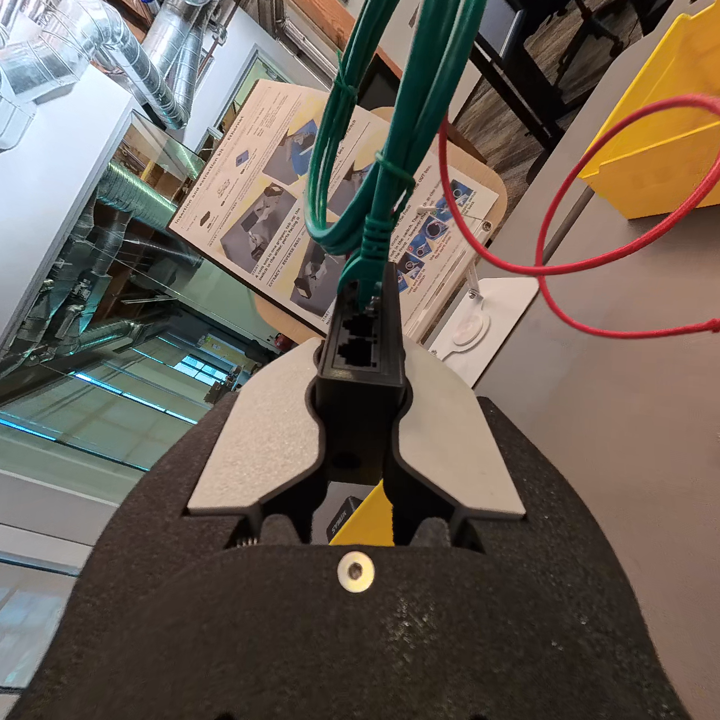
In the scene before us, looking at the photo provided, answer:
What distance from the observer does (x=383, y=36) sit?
3845mm

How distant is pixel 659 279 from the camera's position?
1.059ft

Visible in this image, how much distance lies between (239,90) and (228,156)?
4138 millimetres

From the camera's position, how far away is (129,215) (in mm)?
3638

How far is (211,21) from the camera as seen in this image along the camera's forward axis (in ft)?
9.605

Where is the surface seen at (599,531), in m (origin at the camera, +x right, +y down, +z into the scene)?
(0.047, 0.034, 0.060)

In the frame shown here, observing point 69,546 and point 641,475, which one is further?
point 69,546

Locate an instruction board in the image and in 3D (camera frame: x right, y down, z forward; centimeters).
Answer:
(272, 195), at (-12.5, -23.5, 43.1)

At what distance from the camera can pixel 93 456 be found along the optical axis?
3.478 meters

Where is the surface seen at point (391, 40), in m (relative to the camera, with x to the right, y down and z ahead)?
(0.407, -4.154, 3.930)

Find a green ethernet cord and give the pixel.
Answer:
(374, 241)

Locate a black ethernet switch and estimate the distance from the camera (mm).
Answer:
[360, 350], 94 mm

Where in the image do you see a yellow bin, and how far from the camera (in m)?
(662,128), 0.374 m

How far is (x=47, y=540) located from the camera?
2.389 m

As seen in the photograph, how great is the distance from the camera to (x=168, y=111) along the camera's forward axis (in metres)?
2.566

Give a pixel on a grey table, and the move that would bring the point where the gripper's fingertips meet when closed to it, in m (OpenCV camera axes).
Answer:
(603,428), offset (0.239, 0.076, 0.150)

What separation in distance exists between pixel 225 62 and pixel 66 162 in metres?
2.156

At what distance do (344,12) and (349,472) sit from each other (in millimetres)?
3367

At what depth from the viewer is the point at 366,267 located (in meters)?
0.095

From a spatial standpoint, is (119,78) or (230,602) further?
(119,78)

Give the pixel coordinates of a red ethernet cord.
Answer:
(545, 218)

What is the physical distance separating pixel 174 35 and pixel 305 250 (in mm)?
3550

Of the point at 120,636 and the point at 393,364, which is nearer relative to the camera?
the point at 120,636
